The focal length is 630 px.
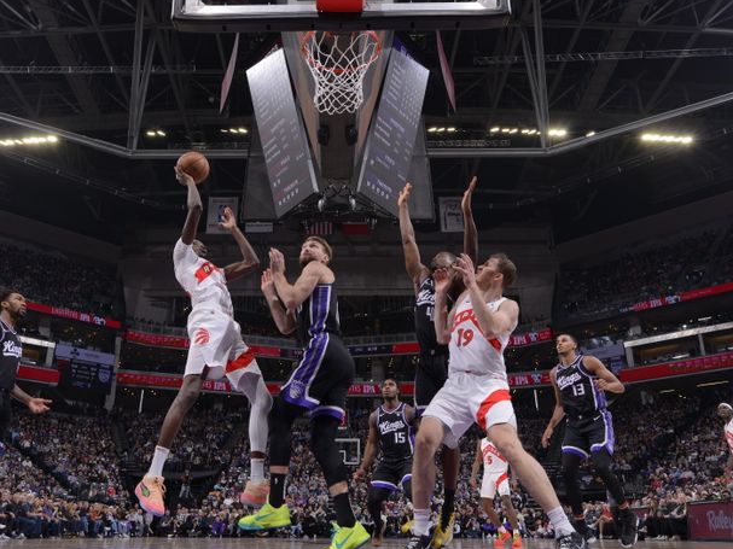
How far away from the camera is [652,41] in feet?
75.4

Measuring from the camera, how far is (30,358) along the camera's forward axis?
2754 centimetres

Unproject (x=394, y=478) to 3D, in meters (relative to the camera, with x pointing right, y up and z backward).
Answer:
(0.32, -2.42, -7.53)

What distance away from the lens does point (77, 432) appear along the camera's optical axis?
2666 centimetres

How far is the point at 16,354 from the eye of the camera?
208 inches

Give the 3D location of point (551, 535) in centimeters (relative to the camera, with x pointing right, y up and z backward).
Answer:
(486, -690, -1703)

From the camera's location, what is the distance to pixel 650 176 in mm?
30903

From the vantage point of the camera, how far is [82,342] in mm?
30048

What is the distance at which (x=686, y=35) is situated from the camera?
890 inches

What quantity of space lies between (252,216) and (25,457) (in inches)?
619

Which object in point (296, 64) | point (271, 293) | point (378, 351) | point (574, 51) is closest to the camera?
point (271, 293)

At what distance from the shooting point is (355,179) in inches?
474

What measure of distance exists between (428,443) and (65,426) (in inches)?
1061

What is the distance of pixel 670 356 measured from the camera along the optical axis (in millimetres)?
30470

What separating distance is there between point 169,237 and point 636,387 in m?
24.7

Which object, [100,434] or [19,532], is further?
[100,434]

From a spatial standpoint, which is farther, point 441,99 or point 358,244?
point 358,244

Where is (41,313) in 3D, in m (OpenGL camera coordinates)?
(-14.66, -1.74, -27.70)

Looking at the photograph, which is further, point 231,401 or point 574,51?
point 231,401

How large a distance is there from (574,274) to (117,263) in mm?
24436

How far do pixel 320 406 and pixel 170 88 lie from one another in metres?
22.4

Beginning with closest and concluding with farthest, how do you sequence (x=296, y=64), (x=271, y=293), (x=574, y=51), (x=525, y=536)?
(x=271, y=293), (x=296, y=64), (x=525, y=536), (x=574, y=51)

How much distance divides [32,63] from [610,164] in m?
22.8
